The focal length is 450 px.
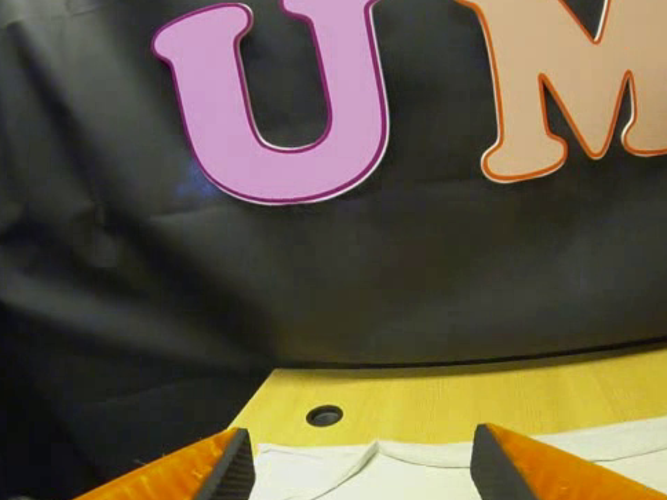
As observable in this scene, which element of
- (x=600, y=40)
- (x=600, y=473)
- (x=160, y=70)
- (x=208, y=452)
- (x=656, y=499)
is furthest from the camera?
(x=160, y=70)

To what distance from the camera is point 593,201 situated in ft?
1.630

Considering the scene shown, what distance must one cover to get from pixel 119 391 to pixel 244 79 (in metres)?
0.612

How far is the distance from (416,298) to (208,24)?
511mm

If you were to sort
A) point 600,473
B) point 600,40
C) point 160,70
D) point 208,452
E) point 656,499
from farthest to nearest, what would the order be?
point 160,70, point 600,40, point 208,452, point 600,473, point 656,499

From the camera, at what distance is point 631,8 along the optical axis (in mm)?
386

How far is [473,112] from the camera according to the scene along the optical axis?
0.477 metres

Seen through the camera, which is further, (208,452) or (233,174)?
(233,174)

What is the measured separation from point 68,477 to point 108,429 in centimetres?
20.5

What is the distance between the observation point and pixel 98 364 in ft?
2.169

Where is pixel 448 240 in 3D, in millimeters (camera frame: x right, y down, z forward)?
(147, -14, 550)

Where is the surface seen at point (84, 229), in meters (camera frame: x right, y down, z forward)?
(-0.399, -0.035, 0.627)

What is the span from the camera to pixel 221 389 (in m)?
0.709

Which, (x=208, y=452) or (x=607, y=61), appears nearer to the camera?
(x=208, y=452)

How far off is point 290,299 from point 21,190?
491 mm

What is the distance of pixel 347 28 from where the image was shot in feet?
1.472

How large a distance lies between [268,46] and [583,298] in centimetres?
57.3

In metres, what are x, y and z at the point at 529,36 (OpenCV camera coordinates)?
(0.228, -0.286, 0.425)

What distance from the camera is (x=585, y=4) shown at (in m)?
0.398

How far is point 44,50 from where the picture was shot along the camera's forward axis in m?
0.526

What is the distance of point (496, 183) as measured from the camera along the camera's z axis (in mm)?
508

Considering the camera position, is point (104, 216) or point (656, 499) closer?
point (656, 499)

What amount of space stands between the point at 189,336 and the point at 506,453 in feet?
2.098
